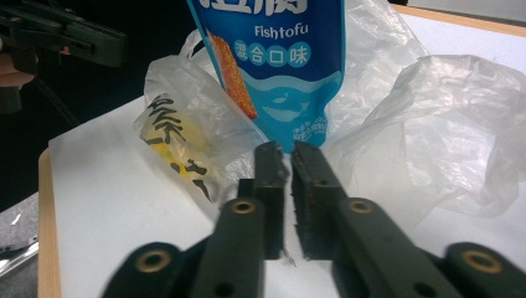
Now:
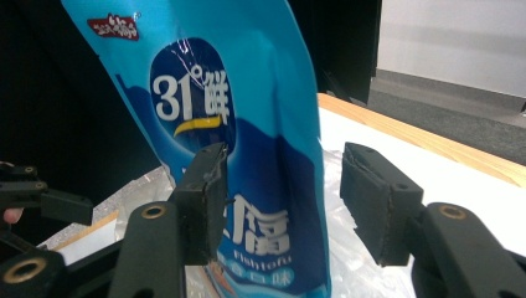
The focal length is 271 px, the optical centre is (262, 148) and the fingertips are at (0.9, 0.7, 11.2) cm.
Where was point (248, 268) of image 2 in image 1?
[268, 44]
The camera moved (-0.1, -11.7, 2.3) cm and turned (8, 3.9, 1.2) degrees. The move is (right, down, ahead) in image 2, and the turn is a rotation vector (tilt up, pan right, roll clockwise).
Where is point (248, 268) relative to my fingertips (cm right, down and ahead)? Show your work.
In image 1: (268, 44)
Lens distortion: small
Without the rotation = (268, 44) rotated by (-8, -3.9, -1.2) degrees = (248, 85)
Shift in y = 85 - 268 = -183 px
Pixels from centre = 85 - 148 = -63 px
Depth = (focal length * move down - pixels from centre * move ahead) / shift = (271 * (-11.7) - (-63) * 2.3) / (-183) = (-3170.7 - (-144.9)) / (-183) = -3025.8 / (-183) = 16.5 cm
Right of the camera = (x - centre x) * depth / focal length = (248 - 262) * 16.5 / 271 = -0.9 cm
Down from the camera = (y - centre y) * depth / focal length = (268 - 148) * 16.5 / 271 = 7.3 cm
Offset = (right, down, depth) - fingertips = (-0.9, 7.3, 16.5) - (0.9, 0.7, 11.2) = (-1.8, 6.6, 5.3) cm
Between the fingers? no
